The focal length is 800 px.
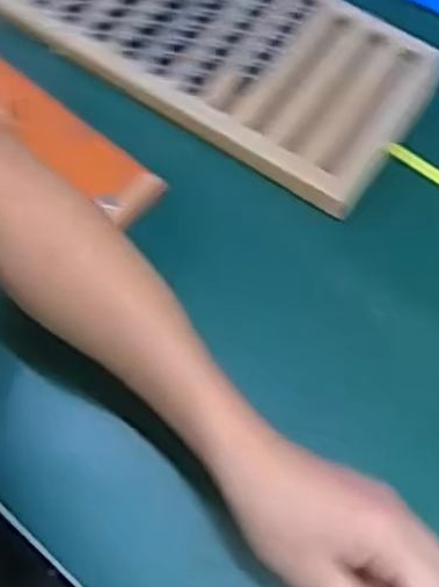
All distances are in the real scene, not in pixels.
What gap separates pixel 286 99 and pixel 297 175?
0.067m

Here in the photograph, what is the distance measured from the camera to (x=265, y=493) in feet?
1.508

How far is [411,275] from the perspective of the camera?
58.7cm

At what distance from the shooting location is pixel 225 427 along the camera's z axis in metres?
0.465

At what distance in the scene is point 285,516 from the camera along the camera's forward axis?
0.457 meters

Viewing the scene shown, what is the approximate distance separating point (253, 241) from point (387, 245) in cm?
9.8

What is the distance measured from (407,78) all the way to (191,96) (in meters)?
0.177

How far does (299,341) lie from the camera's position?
58.2cm

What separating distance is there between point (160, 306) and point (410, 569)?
193 millimetres

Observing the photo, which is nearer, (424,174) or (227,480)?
(227,480)

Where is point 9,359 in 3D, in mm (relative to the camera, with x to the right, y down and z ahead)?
(-142, 44, 543)

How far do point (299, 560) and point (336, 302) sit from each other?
19.2 centimetres

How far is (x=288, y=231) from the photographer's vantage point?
59.7cm

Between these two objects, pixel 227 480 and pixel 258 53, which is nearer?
pixel 227 480

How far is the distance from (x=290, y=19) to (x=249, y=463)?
0.358 m

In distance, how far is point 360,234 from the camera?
597 millimetres

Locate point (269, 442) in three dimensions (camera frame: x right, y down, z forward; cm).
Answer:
(2.8, 8.3, 46.6)

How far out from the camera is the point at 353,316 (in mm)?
581

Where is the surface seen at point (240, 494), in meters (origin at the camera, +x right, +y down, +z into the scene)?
(0.011, 0.111, 0.463)

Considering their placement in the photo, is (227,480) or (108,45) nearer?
(227,480)

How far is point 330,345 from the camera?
0.579 metres
